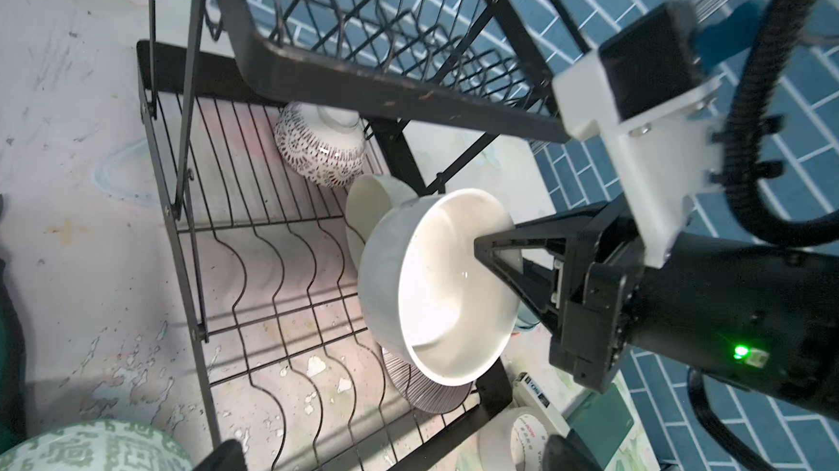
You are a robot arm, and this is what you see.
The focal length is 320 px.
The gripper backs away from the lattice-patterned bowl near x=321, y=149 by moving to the right.
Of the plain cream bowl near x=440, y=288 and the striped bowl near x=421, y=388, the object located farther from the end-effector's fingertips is the striped bowl.
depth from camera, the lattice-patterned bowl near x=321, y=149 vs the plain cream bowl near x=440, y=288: farther
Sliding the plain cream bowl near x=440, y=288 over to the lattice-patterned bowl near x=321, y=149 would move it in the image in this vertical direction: up.
